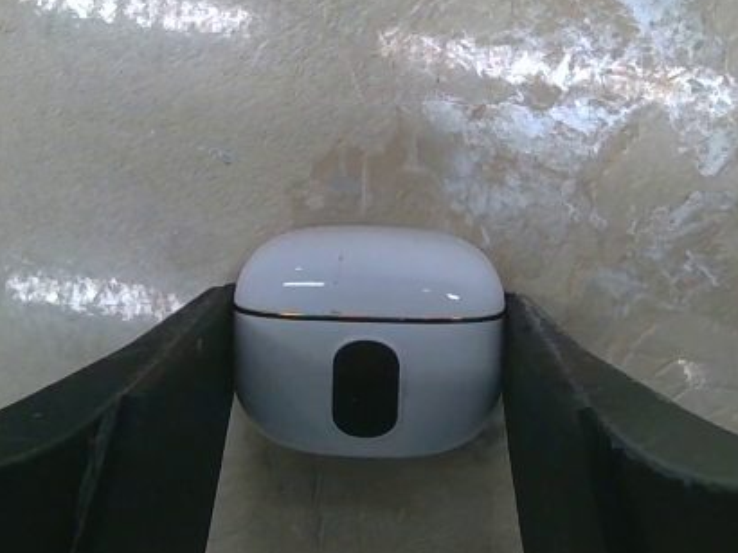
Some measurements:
Query: What's the biggest dimension of the lid located at [373, 272]?
(a) 0.048 meters (b) 0.024 meters
Result: (a)
Query: What gripper opening do I need for the white charging case located at [369, 335]?
(a) 0.020 meters (b) 0.086 meters (c) 0.042 meters (d) 0.178 meters
Result: (c)
Query: How far off is the lid located at [373, 272] from the white charging case located at [369, 335]?
Result: 0.011 meters.
